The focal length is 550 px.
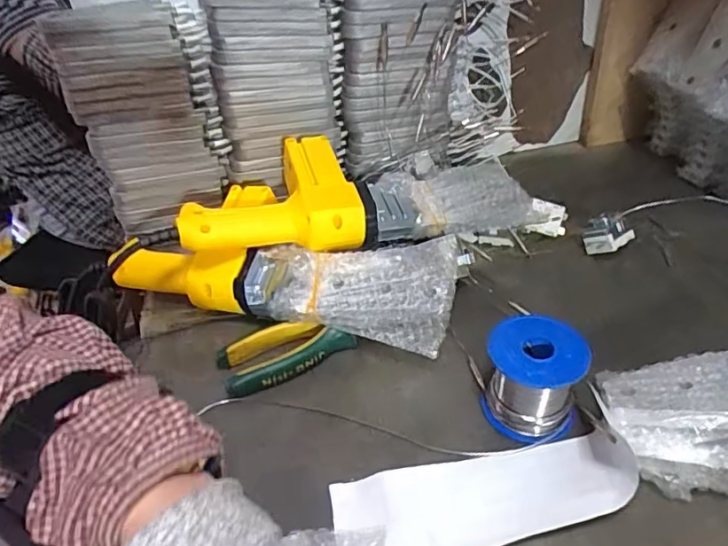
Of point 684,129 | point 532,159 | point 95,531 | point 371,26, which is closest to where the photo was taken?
point 95,531

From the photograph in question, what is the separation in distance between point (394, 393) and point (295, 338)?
0.316 feet

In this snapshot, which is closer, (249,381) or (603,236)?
(249,381)

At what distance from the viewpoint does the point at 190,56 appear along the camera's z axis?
52.1 cm

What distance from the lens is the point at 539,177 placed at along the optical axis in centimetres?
66.9

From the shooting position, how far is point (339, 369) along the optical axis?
1.406 feet

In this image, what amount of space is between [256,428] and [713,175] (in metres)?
0.535

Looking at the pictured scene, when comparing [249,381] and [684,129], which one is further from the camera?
[684,129]

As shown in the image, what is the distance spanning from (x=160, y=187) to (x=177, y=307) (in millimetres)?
134

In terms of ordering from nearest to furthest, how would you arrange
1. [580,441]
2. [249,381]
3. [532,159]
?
[580,441] → [249,381] → [532,159]

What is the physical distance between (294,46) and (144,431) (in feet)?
1.297

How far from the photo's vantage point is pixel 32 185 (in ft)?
3.354

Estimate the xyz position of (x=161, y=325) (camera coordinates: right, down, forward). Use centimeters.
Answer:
(-17.9, 4.7, 49.1)

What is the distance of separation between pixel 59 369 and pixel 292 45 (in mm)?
363

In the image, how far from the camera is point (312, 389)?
0.417 metres

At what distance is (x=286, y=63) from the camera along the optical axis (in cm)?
51.8

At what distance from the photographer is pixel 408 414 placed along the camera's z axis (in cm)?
39.6

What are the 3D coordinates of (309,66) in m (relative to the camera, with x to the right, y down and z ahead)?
(-0.052, -0.195, 0.523)

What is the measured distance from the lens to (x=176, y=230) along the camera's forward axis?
1.475 ft

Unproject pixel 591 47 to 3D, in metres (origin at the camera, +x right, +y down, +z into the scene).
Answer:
(0.261, -0.258, 0.626)

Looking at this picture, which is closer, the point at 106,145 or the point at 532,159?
the point at 106,145

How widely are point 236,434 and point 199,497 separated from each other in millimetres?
167

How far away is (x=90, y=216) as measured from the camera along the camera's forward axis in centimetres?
100.9
